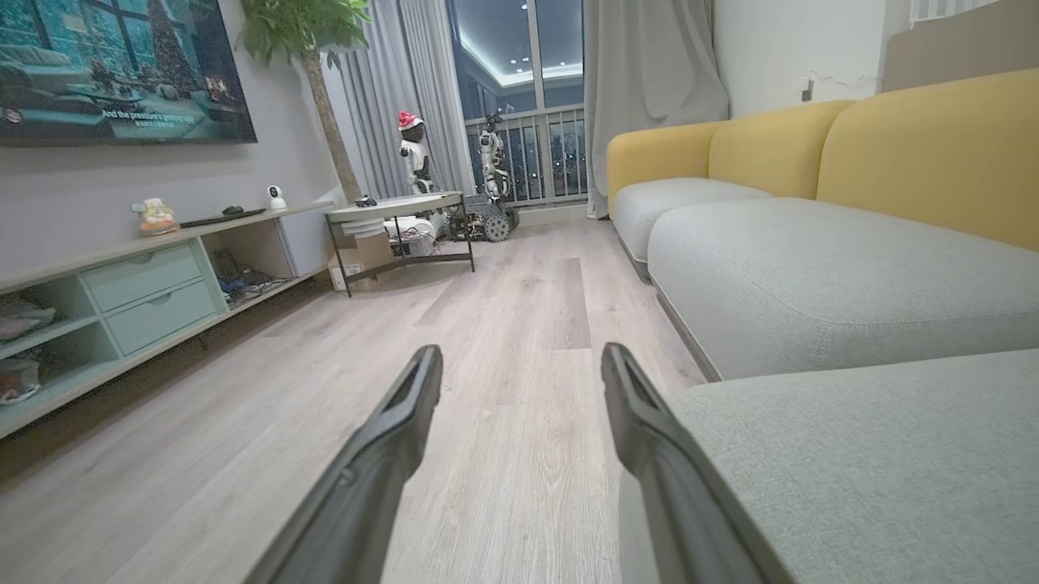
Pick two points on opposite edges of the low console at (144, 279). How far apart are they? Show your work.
Real size ≈ 38.2 cm
Endpoints: (126, 243), (177, 343)
Size in pixels = √((177 − 126)² + (343 − 243)²) = 112 px
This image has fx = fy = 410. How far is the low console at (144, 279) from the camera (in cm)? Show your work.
Depth = focal length × real size / size in pixels = 410 × 38.2 / 112 = 139.8 cm
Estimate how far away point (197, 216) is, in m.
1.909
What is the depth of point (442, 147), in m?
3.537
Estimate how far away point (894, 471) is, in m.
0.283
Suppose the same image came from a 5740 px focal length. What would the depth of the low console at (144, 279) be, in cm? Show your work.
Depth = focal length × real size / size in pixels = 5740 × 38.2 / 112 = 1957.8 cm
